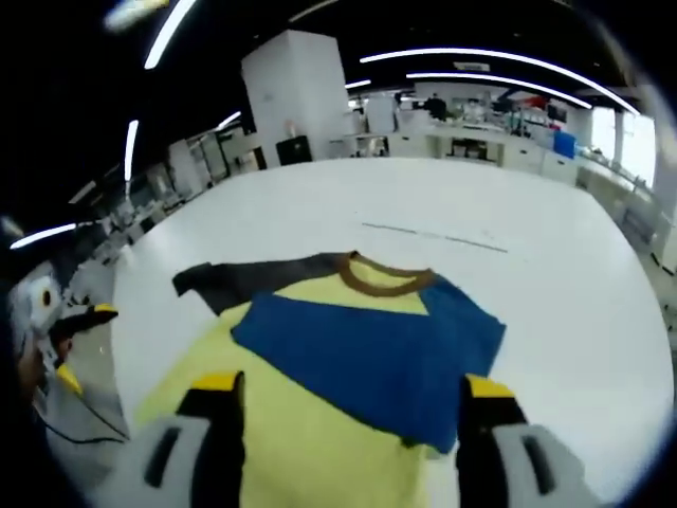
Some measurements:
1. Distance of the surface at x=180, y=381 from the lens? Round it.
Its depth is about 21cm.
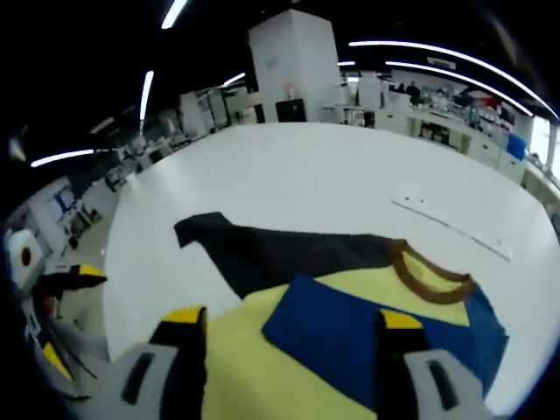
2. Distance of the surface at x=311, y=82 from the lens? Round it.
Its depth is about 194cm.
